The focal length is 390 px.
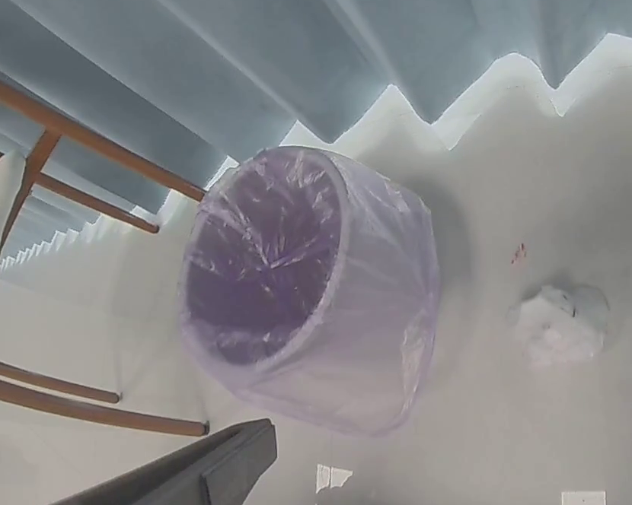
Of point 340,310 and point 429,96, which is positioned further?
point 429,96

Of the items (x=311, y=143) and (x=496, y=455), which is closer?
(x=496, y=455)

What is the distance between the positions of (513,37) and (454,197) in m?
0.26

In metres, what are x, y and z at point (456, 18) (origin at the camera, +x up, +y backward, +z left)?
(0.323, -0.464, -0.173)

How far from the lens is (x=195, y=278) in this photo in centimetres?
47.0

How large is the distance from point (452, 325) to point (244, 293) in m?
0.25

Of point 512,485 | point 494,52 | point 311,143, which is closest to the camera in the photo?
point 512,485

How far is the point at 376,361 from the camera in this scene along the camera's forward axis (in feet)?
1.38

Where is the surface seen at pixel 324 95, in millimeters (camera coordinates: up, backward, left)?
(252, -626, -5)

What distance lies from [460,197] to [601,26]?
0.33 m

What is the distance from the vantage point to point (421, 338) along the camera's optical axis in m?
0.46

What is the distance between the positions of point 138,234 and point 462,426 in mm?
917

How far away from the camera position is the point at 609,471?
30.0 centimetres

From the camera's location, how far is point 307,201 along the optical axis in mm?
451

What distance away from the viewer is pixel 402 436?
453mm

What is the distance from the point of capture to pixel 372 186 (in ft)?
1.37

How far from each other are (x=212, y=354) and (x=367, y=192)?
230 mm

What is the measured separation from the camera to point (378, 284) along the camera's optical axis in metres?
0.40

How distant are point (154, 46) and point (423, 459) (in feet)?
2.23

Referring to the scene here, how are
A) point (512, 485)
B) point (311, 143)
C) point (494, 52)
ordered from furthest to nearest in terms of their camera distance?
point (311, 143)
point (494, 52)
point (512, 485)

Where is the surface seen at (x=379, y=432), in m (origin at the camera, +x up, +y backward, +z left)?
(-0.224, -0.470, -0.068)

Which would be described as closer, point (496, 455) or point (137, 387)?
point (496, 455)

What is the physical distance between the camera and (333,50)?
0.57 meters
